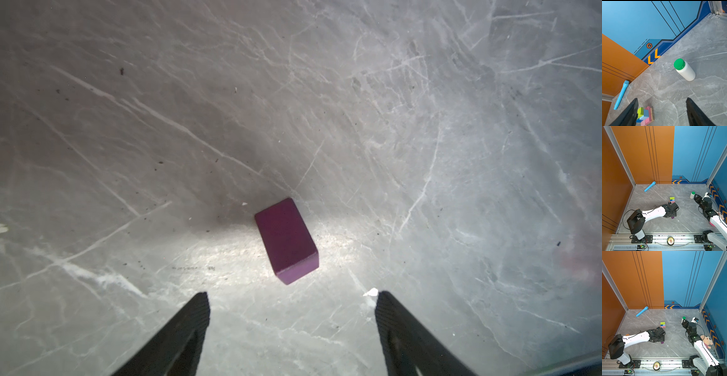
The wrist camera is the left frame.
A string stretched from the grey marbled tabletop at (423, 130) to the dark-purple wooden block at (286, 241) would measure 13.4 cm.
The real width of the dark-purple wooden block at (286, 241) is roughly 2.9 cm.
